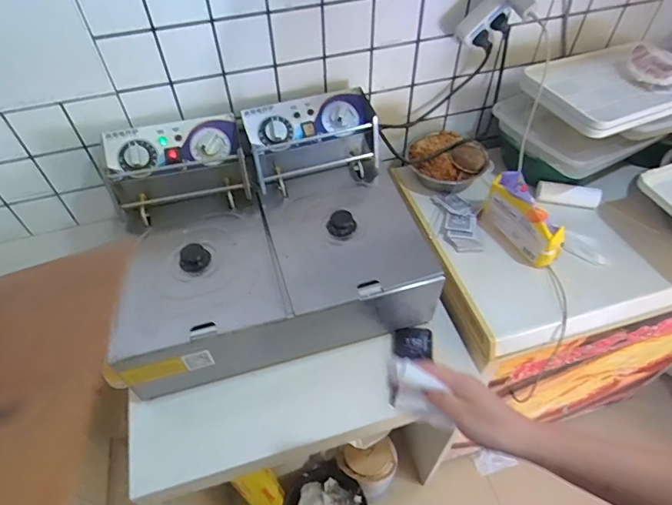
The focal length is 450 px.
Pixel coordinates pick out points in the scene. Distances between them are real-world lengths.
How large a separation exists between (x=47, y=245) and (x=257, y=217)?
1.694 ft

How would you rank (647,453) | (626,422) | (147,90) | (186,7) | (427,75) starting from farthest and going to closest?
(626,422)
(427,75)
(147,90)
(186,7)
(647,453)

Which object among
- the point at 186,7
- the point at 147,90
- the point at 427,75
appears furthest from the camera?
the point at 427,75

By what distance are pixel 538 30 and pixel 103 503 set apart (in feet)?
5.296

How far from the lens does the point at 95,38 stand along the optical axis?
2.364ft

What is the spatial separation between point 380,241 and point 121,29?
560 mm

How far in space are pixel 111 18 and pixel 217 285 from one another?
0.456 metres

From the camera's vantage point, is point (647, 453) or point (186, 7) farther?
point (186, 7)

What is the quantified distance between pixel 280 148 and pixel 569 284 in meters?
0.645

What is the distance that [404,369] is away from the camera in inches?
18.86

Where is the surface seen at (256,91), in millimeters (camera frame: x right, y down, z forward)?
(-152, -307, 850)

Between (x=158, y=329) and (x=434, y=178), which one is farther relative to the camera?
(x=434, y=178)

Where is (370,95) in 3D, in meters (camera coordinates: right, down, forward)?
(0.070, -0.322, 0.915)

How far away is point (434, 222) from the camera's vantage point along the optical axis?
93.5 cm

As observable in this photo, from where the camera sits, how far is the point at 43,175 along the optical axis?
886 mm

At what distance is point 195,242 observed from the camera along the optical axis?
824 millimetres

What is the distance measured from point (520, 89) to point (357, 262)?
1.419 ft

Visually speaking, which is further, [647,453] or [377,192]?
[377,192]

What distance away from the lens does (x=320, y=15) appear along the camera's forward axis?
0.772 meters

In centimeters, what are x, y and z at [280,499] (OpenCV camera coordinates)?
(-14.0, 61.8, 111.9)

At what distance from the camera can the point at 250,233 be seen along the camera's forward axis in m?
0.835

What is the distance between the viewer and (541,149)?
0.844m

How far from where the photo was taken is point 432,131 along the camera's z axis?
1.024m
